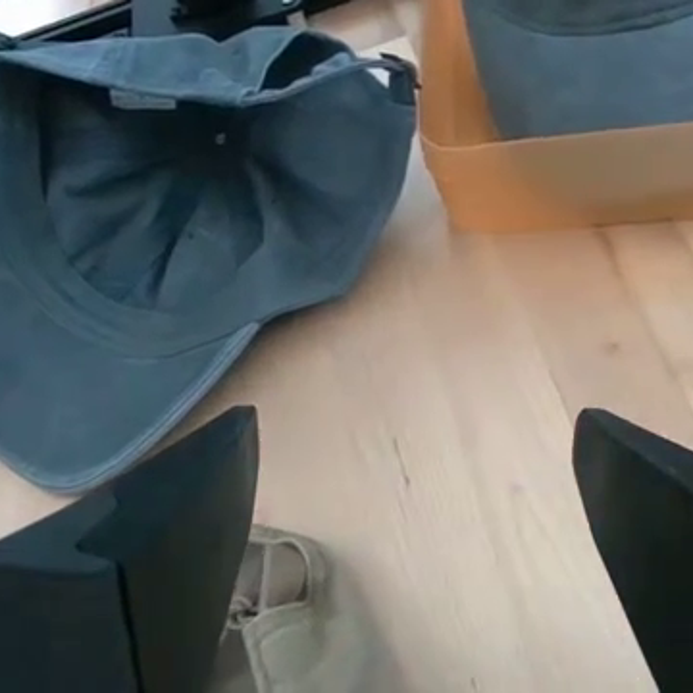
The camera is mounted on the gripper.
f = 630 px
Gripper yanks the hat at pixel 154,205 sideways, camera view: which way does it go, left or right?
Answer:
right
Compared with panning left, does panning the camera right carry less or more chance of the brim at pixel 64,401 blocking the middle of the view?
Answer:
less
